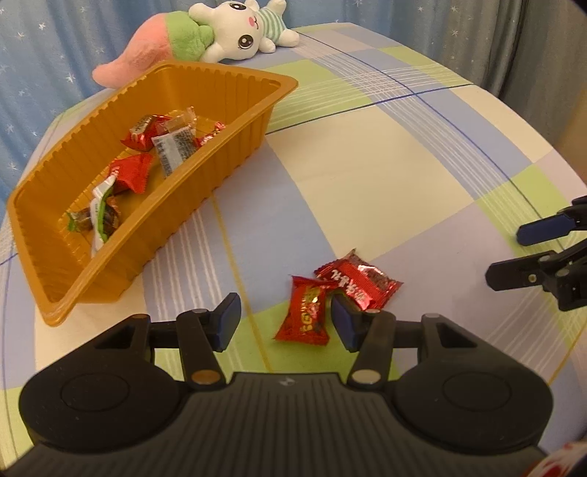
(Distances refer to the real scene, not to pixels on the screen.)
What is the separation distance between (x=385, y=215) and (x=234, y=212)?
124mm

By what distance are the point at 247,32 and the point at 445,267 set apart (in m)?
0.450

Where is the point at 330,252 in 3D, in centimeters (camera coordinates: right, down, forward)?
(3.2, 1.4, 19.9)

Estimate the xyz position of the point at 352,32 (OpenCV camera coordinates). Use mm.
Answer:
(151, -459, 489)

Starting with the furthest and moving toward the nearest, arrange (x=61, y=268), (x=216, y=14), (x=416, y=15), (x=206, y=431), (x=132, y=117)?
(x=416, y=15)
(x=216, y=14)
(x=132, y=117)
(x=61, y=268)
(x=206, y=431)

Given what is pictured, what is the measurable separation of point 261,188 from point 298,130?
9.0 cm

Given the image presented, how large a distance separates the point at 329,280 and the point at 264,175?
0.119 meters

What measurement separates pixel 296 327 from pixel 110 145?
0.969 ft

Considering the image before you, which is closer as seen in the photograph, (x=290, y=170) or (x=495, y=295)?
(x=495, y=295)

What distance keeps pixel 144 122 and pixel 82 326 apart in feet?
0.731

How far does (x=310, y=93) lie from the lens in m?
0.323

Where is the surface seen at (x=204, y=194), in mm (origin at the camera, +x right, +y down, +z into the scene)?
(-71, -33, 225)

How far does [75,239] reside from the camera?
224 millimetres

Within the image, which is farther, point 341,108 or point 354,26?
point 354,26

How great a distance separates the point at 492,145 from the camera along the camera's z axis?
25.2cm

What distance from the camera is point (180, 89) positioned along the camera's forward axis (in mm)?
295

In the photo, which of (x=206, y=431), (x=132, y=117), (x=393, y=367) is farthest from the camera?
(x=132, y=117)

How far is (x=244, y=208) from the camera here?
0.228 meters

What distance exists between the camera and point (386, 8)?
62.1 centimetres

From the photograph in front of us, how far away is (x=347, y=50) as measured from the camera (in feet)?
1.354

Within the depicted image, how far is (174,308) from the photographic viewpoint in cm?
18.3

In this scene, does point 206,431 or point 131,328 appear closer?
point 206,431

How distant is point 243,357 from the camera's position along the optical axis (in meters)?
0.161
